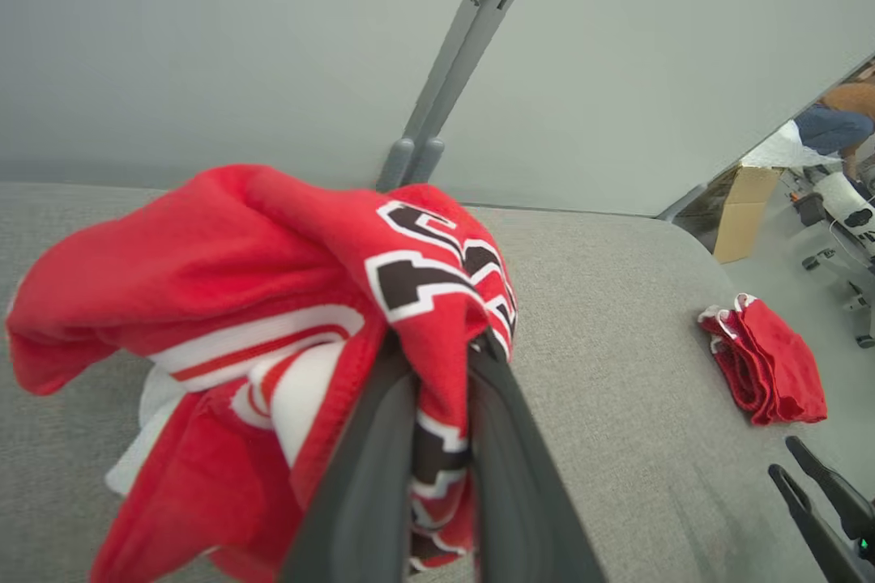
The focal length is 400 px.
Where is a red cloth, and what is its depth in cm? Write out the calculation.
Pixel: (764, 357)
Edges: (736, 297), (793, 421)
Span in pixels = √((793 - 736)² + (421 - 297)²) = 136 px
True span ≈ 13.3 cm
Distance = focal length · true span / span in pixels = 400 · 13.3 / 136 = 39.1 cm
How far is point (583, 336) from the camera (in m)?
0.347
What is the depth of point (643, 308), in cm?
40.4
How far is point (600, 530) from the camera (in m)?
0.264
